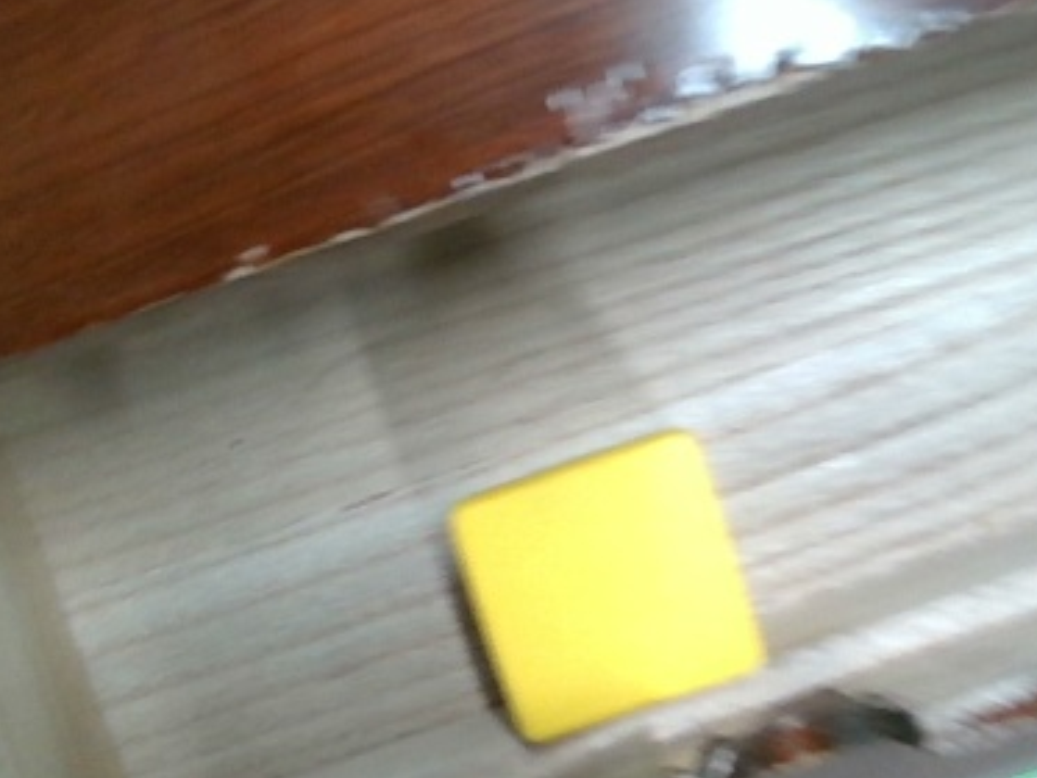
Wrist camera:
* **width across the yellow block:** 5.0 cm
